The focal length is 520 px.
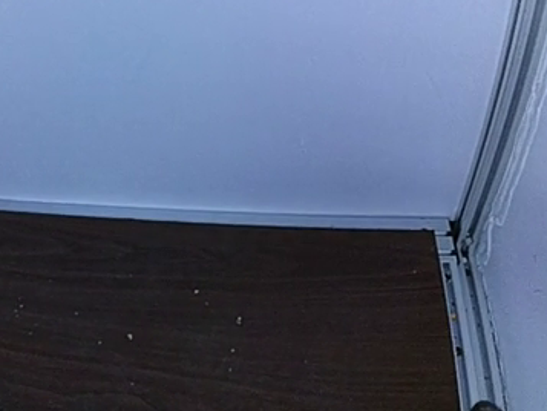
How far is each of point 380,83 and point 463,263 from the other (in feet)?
0.78

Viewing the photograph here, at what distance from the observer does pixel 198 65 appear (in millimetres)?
502

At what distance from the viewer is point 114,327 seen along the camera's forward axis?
0.52 m

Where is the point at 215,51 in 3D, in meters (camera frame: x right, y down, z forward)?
(-0.056, -0.150, 0.491)

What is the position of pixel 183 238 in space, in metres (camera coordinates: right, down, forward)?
(-0.105, 0.039, 0.601)

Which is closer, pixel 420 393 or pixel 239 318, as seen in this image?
pixel 420 393

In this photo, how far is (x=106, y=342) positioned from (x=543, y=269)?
0.43 m

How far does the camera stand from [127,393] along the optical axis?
46.3 centimetres

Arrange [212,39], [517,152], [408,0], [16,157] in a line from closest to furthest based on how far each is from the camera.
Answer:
1. [408,0]
2. [212,39]
3. [517,152]
4. [16,157]

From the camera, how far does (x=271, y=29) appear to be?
18.55 inches

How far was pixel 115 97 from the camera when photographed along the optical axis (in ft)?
1.75

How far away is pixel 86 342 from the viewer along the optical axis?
50.0 centimetres

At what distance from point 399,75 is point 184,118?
23.0 cm

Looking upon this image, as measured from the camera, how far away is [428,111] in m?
0.52

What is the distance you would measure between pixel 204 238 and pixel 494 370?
353 millimetres

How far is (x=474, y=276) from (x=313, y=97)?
0.28 m

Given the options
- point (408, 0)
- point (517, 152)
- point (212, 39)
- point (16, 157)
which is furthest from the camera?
point (16, 157)

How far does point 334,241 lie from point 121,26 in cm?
33.0

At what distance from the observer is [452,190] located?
0.60 m

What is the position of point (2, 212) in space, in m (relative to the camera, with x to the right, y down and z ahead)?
(-0.359, 0.014, 0.629)

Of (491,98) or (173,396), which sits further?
(491,98)

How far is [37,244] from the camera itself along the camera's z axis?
1.947 feet
